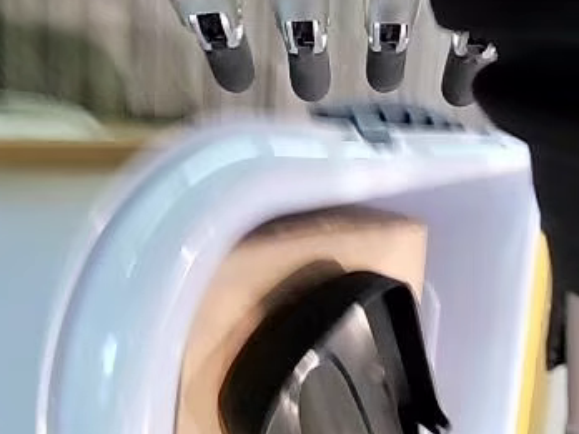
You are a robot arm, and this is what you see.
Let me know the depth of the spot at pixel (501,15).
Around 5.7 cm.
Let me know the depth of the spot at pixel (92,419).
Around 14.6 cm.
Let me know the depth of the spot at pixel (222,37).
Around 15.2 cm.
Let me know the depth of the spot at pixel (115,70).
Around 62.1 cm.
